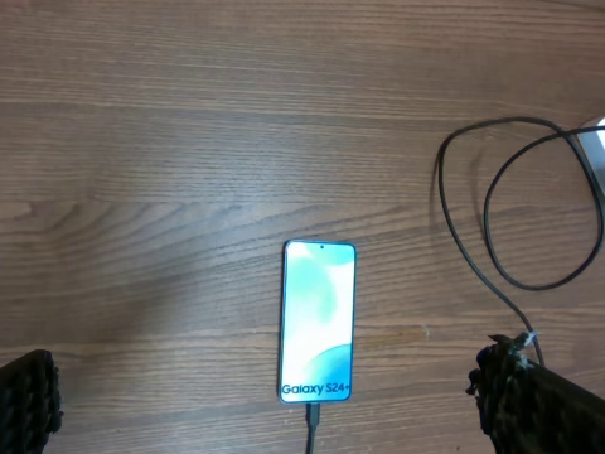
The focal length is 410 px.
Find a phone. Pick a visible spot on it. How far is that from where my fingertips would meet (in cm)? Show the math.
Where the fingertips would meet: at (252, 372), depth ≈ 9.5 cm
Phone: at (319, 260), depth ≈ 40.7 cm
Forward = object depth − fingertip depth = 40.7 − 9.5 = 31.2 cm
Right of the fingertips ≈ 6.3 cm
Down from the fingertips ≈ -0.1 cm
Straight-line distance = √(forward² + right² + down²) = √(31.2² + 6.3² + (-0.1)²) = 31.8 cm
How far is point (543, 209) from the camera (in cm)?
48.8
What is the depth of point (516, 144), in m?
0.483
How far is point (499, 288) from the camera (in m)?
0.469
